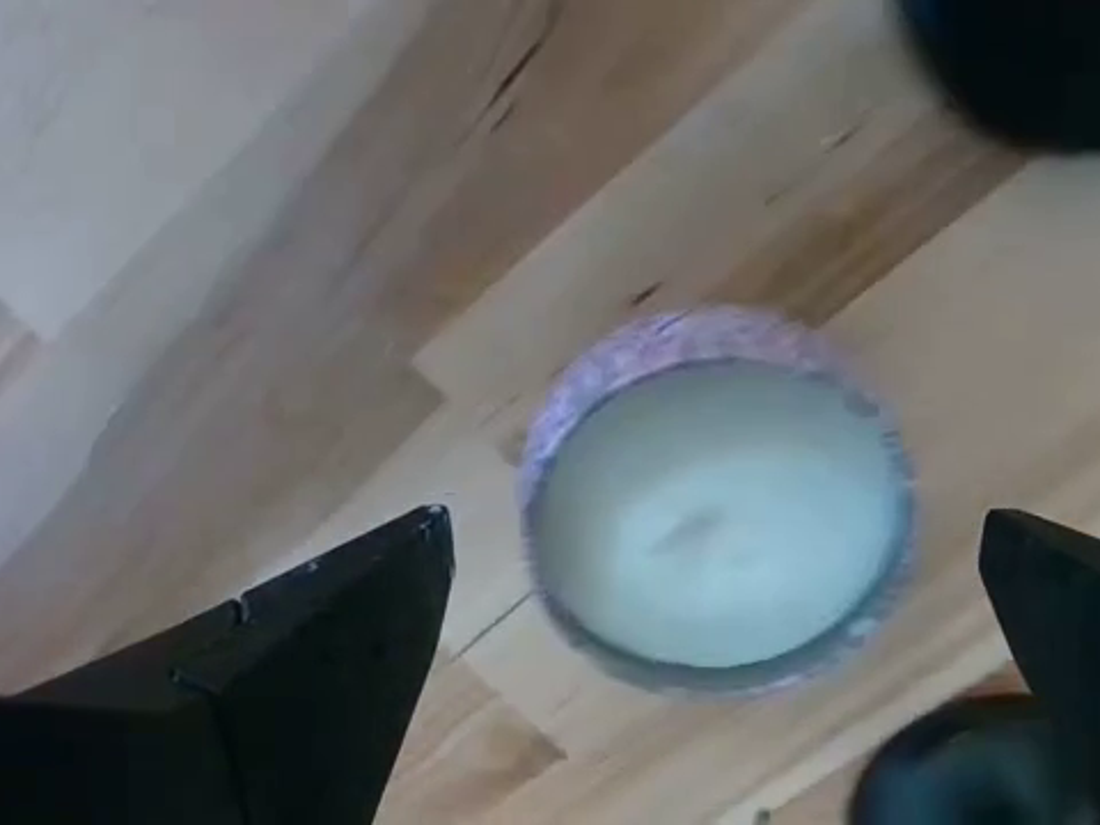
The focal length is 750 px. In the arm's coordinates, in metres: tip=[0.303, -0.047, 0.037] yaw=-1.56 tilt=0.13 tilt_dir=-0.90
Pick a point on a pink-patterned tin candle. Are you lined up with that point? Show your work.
Pink-patterned tin candle: pixel (716, 473)
Spot straight below the gripper: (706, 527)
Gap right in the image ≈ 0.001 m
Gap up in the image ≈ 0.010 m
Image right, in the arm's axes = (cos(yaw), sin(yaw)) = (cos(-1.56), sin(-1.56)) = (0.011, -1.000)
Image up, in the arm's axes = (-sin(yaw), cos(yaw)) = (1.000, 0.011)
Move = gap right × image right + gap up × image up = 0.001 × (0.011, -1.000) + 0.010 × (1.000, 0.011) = (0.010, -0.001) m
Goal = tip + move = (0.303, -0.047) + (0.010, -0.001) = (0.313, -0.048) m
Distance to move = √(0.010² + (-0.001)²) = 0.010 m
Lined up (within 0.02 m)? 0.010 < 0.02, so yes
